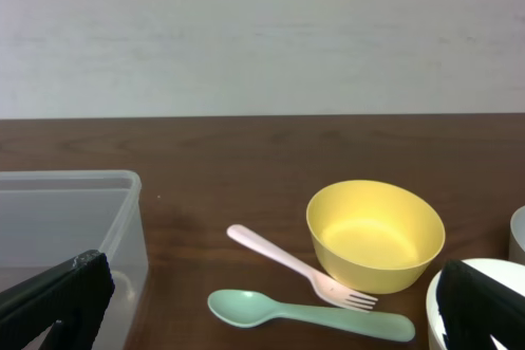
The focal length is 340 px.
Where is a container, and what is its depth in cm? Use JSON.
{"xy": [376, 227], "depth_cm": 35.8}
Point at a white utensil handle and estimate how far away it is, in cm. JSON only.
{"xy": [241, 234], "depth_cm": 35.1}
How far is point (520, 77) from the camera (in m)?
0.573
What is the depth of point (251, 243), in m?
0.340
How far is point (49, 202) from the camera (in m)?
0.284
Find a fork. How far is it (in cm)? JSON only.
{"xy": [343, 297], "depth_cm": 28.5}
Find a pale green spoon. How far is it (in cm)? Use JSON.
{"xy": [245, 308], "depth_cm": 27.2}
